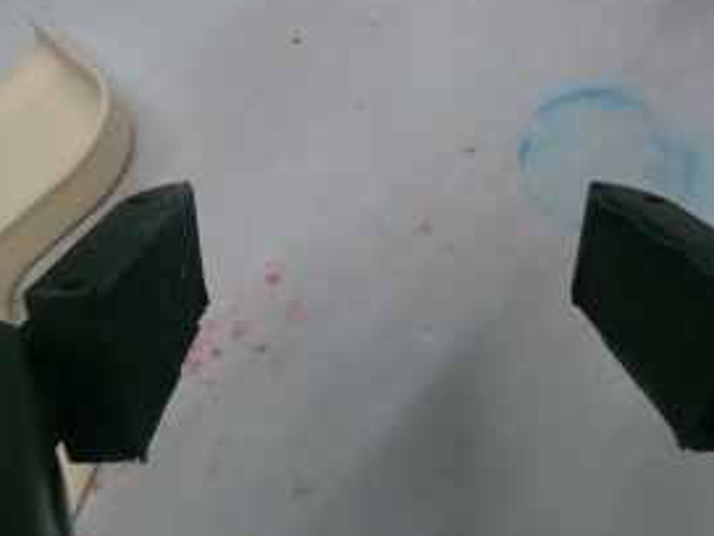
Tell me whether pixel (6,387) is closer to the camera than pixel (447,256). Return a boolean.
true

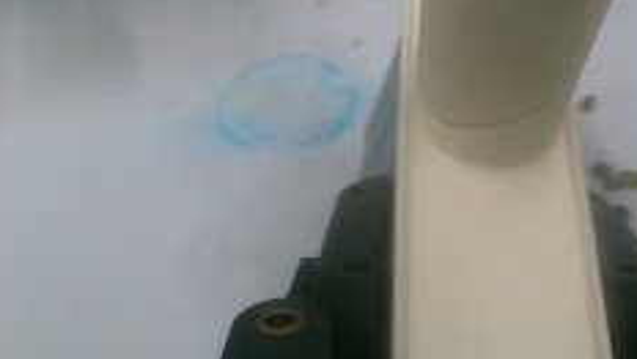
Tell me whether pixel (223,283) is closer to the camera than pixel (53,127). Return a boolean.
true

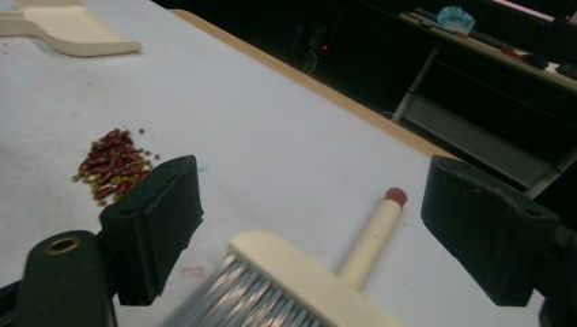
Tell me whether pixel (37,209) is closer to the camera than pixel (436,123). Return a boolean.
true

